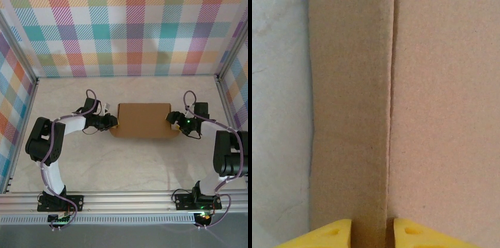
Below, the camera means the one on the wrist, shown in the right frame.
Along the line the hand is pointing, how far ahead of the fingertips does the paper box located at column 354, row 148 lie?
0.9 centimeters
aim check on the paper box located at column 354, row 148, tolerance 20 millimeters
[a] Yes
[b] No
b
